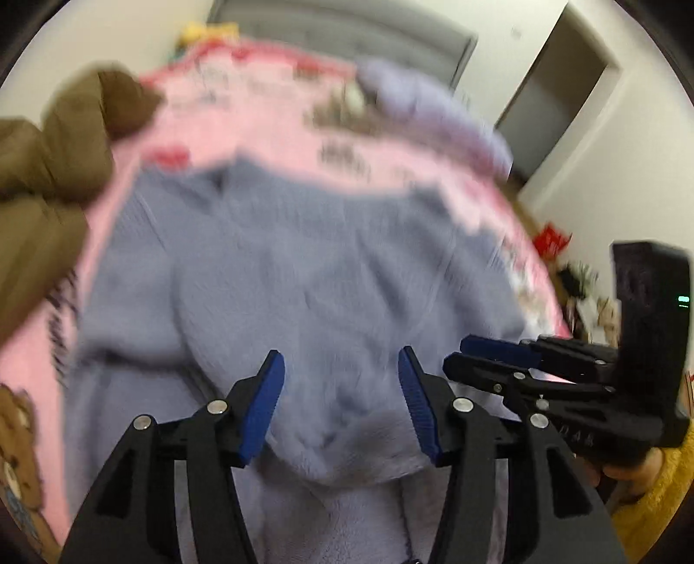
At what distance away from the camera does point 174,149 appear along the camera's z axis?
0.296 metres

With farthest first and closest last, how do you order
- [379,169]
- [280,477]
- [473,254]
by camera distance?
1. [379,169]
2. [473,254]
3. [280,477]

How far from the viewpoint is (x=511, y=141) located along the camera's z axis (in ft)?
9.389

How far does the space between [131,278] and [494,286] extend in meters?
0.355

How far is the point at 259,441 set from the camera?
0.072 meters

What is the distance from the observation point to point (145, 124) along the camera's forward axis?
0.293 metres

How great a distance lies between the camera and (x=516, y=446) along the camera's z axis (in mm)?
58

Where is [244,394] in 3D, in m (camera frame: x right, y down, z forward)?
(-0.033, 0.035, 0.081)

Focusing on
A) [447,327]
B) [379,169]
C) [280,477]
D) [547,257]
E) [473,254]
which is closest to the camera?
[280,477]

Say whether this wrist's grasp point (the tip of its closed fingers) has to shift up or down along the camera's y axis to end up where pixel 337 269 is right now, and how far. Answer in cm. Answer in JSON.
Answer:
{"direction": "up", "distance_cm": 5.1}

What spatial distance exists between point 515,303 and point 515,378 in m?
0.213

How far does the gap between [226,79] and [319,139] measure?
52.4 cm

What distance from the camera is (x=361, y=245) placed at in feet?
0.769

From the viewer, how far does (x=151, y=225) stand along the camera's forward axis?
17.7 centimetres

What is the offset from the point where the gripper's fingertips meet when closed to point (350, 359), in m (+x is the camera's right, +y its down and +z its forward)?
(0.005, 0.011, 0.045)

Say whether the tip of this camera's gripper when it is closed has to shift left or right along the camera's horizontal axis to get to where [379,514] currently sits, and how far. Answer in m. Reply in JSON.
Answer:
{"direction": "right", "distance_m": 0.024}

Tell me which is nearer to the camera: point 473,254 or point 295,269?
point 295,269

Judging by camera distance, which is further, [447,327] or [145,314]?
[447,327]

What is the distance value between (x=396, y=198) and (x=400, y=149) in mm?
348

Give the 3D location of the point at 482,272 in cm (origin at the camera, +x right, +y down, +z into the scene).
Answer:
(16.3, -2.1, 28.0)

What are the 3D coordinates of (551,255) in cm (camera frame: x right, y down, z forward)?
(170.4, -28.3, 168.1)

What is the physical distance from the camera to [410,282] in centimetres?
23.0

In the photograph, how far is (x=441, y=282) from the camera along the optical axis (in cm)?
24.8

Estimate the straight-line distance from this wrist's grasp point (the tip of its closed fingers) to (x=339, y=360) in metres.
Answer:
0.044

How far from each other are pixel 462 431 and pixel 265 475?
12.4 cm

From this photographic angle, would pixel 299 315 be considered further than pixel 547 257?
No

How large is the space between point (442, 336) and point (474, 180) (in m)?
0.604
